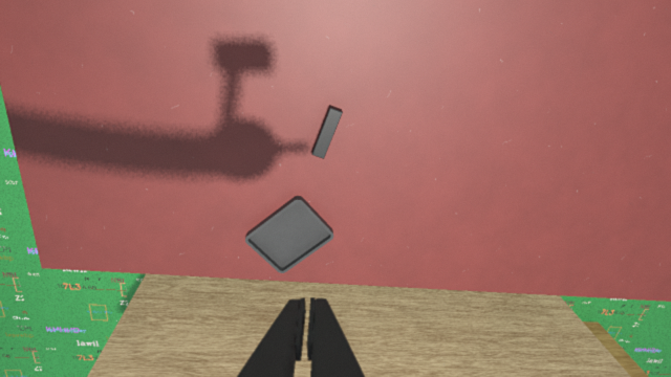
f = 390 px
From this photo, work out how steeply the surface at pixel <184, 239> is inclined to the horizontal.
approximately 0 degrees
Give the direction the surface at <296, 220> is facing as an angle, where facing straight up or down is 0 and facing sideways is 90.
approximately 0 degrees
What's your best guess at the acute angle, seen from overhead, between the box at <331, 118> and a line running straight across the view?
approximately 68 degrees
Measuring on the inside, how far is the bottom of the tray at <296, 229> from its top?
approximately 0.8 cm
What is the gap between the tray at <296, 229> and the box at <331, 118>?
approximately 6.2 cm
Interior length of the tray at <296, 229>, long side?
approximately 8.7 cm
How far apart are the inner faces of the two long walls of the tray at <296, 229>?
approximately 6.8 cm
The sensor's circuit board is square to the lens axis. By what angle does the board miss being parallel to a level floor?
approximately 26 degrees
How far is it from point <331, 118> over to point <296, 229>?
approximately 15.8 cm
